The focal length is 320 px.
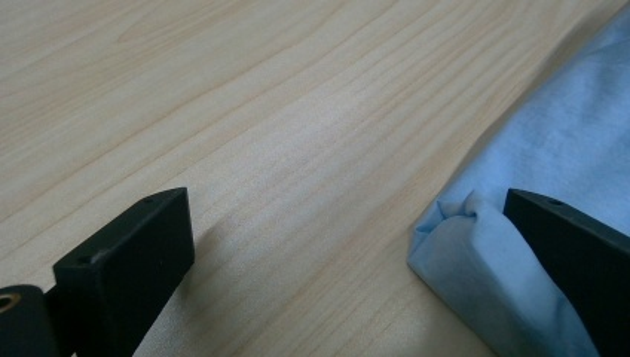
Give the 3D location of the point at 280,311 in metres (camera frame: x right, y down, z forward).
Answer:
(-0.010, 0.037, 0.090)

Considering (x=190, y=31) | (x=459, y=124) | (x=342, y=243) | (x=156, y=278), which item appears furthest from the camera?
(x=190, y=31)

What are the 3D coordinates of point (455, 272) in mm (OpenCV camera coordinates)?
(33, 22, 76)

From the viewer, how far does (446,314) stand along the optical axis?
91mm

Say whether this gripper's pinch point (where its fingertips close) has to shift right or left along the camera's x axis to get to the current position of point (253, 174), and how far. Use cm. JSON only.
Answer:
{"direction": "left", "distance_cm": 3.1}

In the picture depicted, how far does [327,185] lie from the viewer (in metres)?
0.11

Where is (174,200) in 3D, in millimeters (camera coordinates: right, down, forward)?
(-33, 5, 75)

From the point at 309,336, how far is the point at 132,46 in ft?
0.45

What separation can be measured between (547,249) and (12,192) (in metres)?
0.16

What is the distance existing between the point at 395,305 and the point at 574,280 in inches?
1.66

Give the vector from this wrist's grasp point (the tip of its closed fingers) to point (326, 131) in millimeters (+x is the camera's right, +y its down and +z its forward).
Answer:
(-5, -25, 5)

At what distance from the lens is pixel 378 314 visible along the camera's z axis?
90mm

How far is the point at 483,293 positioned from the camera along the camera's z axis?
7.3 centimetres

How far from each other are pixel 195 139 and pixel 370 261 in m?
0.07

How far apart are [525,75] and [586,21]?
0.05 m

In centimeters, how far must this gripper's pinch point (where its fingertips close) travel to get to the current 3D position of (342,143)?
2.0

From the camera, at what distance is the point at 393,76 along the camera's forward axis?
132 millimetres

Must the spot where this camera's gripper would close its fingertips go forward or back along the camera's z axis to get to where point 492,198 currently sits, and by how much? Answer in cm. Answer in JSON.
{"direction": "back", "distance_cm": 2.1}

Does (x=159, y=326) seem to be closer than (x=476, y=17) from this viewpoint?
Yes

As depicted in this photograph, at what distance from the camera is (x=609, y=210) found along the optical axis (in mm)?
90

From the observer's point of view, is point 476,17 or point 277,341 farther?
point 476,17

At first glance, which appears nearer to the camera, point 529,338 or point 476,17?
point 529,338

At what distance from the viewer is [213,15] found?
0.485ft

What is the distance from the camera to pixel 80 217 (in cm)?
10.2

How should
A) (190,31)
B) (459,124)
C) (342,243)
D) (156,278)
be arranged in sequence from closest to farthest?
(156,278)
(342,243)
(459,124)
(190,31)

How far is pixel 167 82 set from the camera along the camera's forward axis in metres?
0.13

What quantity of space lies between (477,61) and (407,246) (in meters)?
0.09
